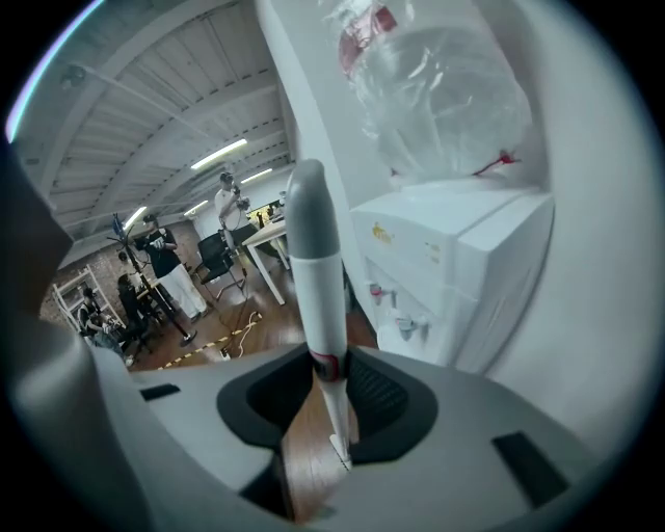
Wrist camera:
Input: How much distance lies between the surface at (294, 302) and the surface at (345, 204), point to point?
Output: ~133.5 centimetres
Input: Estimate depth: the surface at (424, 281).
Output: 15.7 centimetres.
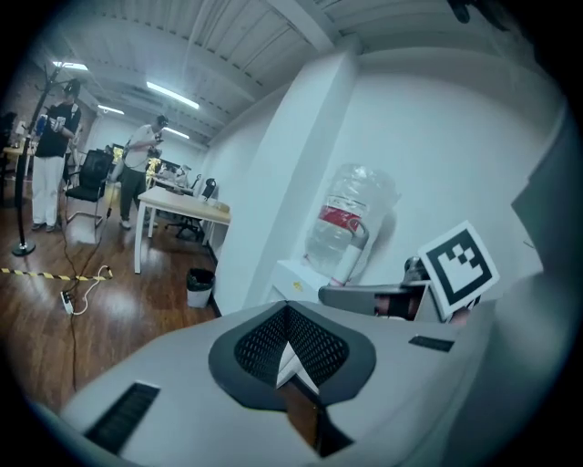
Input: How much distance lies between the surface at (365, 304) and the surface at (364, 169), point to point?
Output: ~46.4 centimetres
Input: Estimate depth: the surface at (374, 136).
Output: 63.3 centimetres.
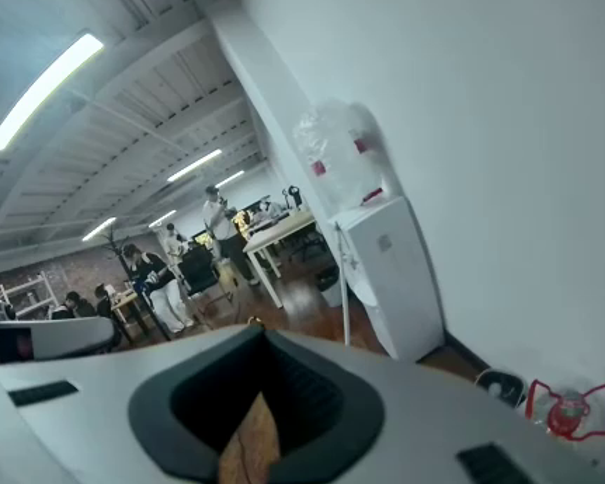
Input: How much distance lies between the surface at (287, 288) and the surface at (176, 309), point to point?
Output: ~164.7 centimetres
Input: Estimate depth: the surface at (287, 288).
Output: 276.6 centimetres.
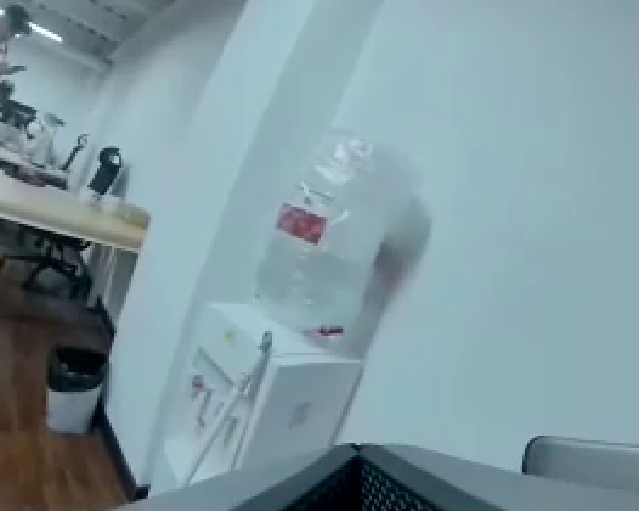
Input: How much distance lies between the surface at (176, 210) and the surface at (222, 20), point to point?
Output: ~169.9 centimetres
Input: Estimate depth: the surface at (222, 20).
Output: 219.6 centimetres.
